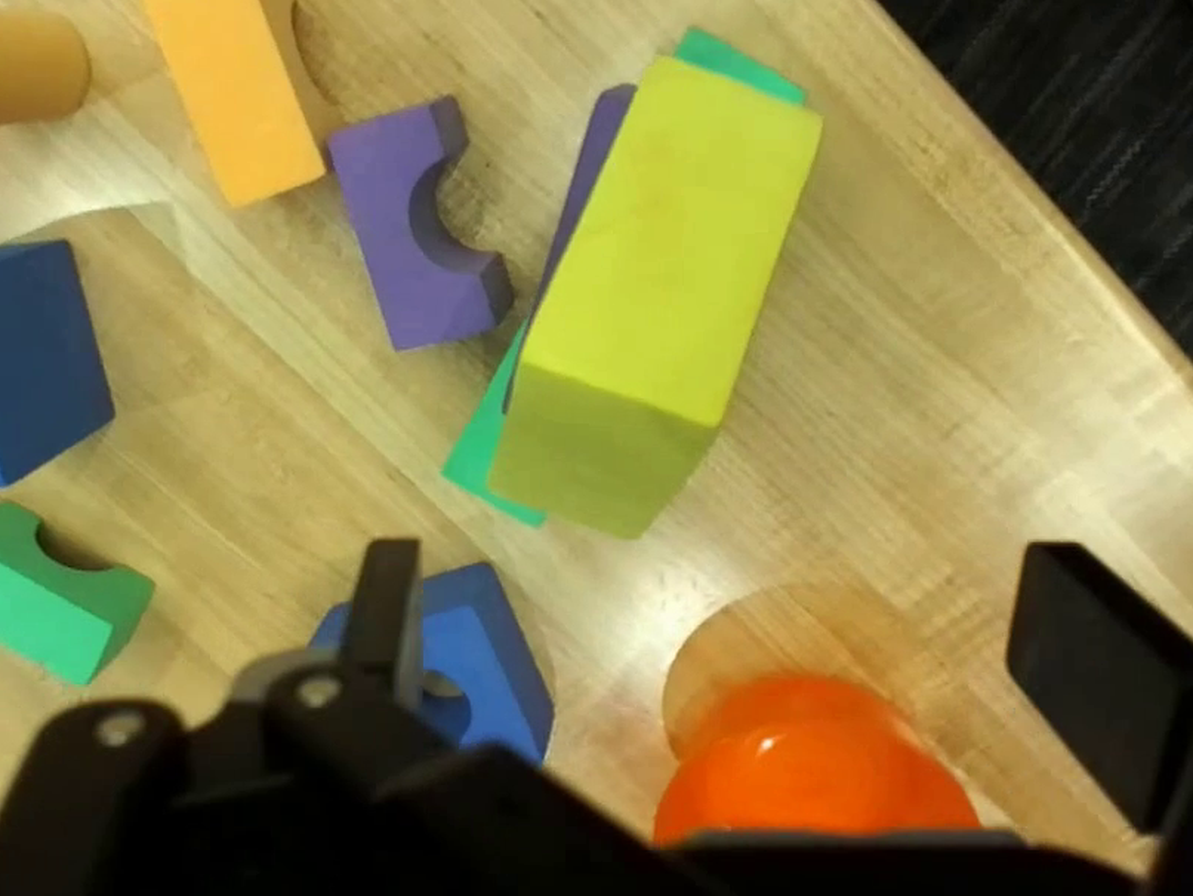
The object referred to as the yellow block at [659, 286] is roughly 0.097 m long.
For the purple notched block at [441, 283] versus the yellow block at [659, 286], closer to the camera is the yellow block.
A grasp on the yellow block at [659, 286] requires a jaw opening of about 0.037 m.
